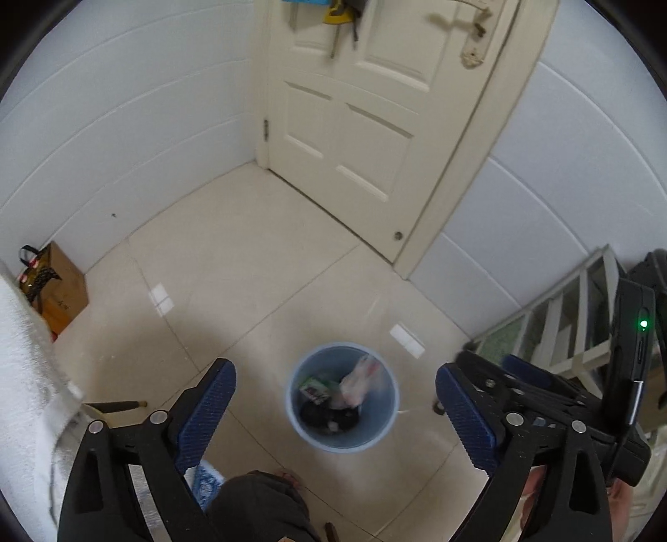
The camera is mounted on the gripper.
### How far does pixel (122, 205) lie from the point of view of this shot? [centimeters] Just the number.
63.5

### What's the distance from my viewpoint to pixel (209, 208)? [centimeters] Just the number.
83.3

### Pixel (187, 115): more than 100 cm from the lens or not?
No

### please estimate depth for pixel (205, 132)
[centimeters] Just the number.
66.5

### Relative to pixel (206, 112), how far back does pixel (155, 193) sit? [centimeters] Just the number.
10.0

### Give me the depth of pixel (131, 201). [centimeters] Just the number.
65.3

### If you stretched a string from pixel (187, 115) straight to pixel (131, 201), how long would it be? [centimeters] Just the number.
34.5

